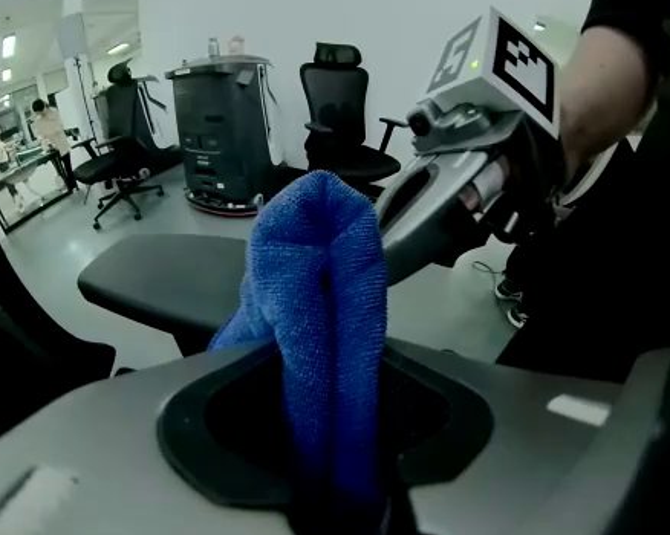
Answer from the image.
### How much distance separates the camera from the black office chair at (341, 118)? (in m) A rough figure will do.
~1.4 metres

### What's the camera depth reading for the dark cart at (211, 133)? (in m) A rough figure will do.
~1.2 metres

### What distance is pixel (170, 138) from the camera at? (in m) A rough figure will do.
~2.0 metres

### distance from camera to pixel (136, 210)? (in m) A rough figure will do.
~1.4 metres

### Tell me the distance from the viewpoint to pixel (199, 48). (in m) A rough figure will do.
~1.3 metres

